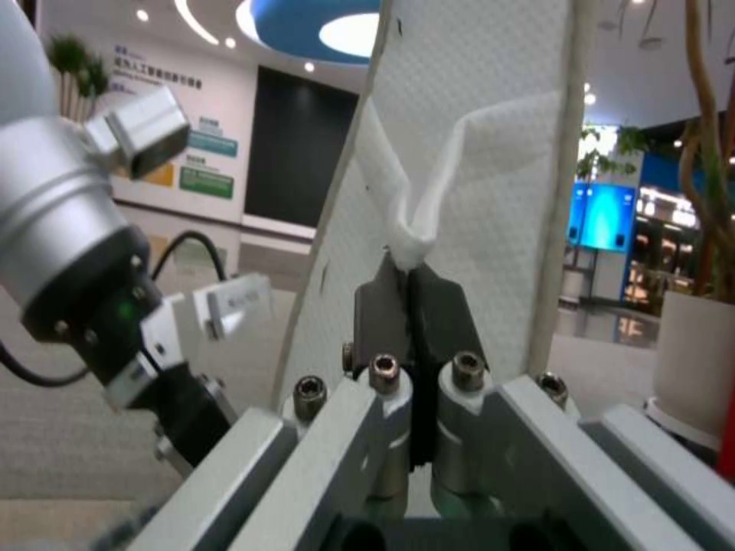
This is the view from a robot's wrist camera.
Along the camera's viewing axis, the point at [683, 410] is 1.43 metres out.
The distance between the lens and the point at [713, 208] is 1.48 metres.
The depth of the point at [701, 379] is 1.38 metres.
From the viewpoint of this photo, the point at [715, 376] is 1.35 metres away.
The picture puts the point at [713, 396] at a depth of 1.36 metres.
Going straight from the point at [713, 208] to the point at [713, 396] covers 0.56 metres.
The distance from the point at [683, 410] to the point at [701, 379] is 0.12 metres.
